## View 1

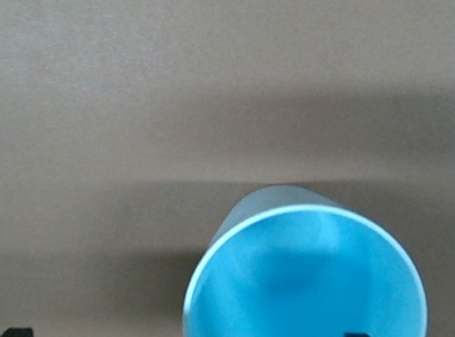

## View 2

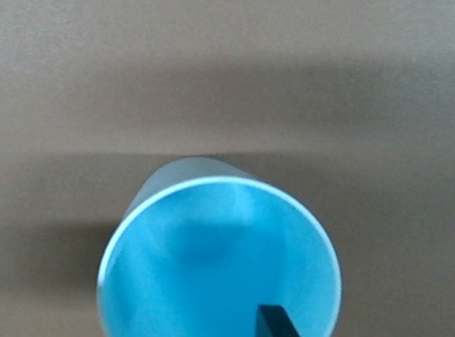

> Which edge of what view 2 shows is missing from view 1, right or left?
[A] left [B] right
[B] right
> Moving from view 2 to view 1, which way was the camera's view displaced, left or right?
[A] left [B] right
[A] left
